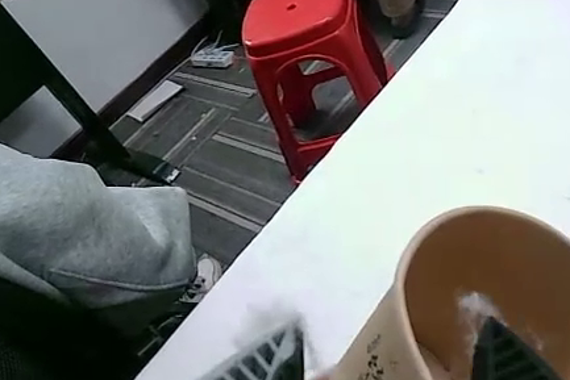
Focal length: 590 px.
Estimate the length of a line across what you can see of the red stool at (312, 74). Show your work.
Actual size ~ 30.7 cm
Endpoints: (261, 94), (378, 50)
Apparent size = sqrt((378 - 261)**2 + (94 - 50)**2) = 125 px
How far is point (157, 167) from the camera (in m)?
1.817
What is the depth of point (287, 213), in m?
0.552
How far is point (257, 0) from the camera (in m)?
1.417
